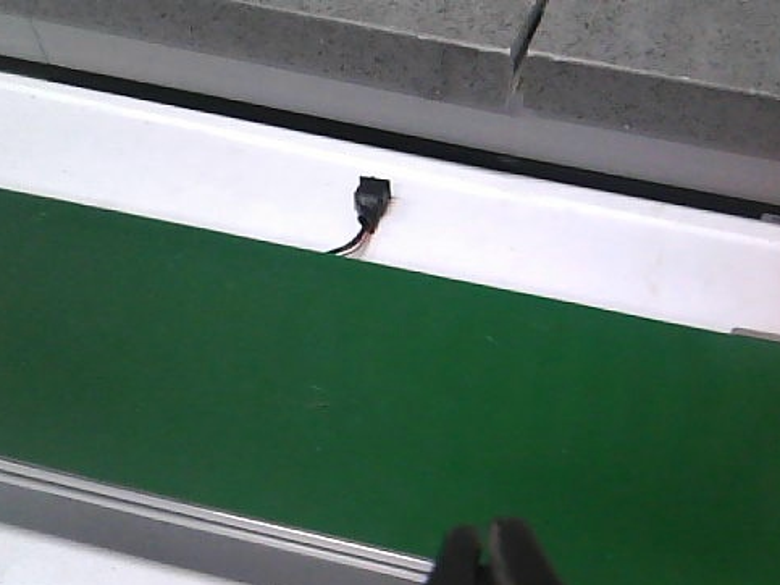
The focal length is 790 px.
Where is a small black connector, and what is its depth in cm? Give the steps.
Pixel: (375, 189)
Opposite edges: (362, 225), (378, 179)
Apparent size = √((378 − 362)² + (225 − 179)²) = 49 px
True size ≈ 3.3 cm
Depth = focal length × true size ÷ apparent size = 790 × 3.3 ÷ 49 = 53.2 cm
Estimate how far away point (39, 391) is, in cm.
33.9
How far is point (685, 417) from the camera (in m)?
0.339
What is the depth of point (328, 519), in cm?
30.8
